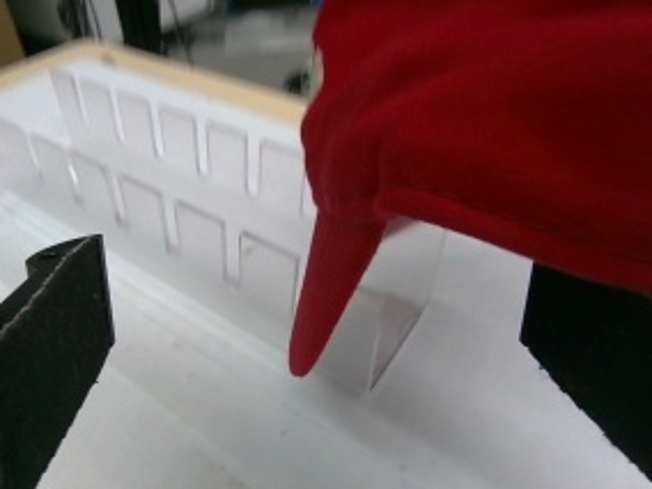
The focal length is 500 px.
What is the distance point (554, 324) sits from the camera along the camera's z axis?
98 mm

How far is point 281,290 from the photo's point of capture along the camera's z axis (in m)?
0.21

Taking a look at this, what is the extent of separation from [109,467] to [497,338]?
187 millimetres

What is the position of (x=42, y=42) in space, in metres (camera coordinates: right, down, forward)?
(-1.163, -0.833, 1.906)

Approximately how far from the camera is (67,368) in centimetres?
7.8

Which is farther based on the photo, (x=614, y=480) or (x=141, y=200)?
(x=141, y=200)

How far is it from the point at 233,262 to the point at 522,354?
0.469 feet

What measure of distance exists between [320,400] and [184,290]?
0.10m

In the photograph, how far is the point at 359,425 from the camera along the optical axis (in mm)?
216

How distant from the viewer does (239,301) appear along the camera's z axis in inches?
9.51

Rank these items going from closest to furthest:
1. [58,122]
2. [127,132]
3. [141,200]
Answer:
[141,200], [127,132], [58,122]

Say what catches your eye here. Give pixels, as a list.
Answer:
- cap [556,113]
- rack [157,182]

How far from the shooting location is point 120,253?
0.28 metres

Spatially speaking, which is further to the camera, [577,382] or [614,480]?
[614,480]

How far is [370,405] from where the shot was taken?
224 mm

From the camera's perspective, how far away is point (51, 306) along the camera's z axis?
7.3 centimetres

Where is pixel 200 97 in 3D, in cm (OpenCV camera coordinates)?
(-11.8, -13.8, 45.5)

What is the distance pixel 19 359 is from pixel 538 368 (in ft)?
0.75
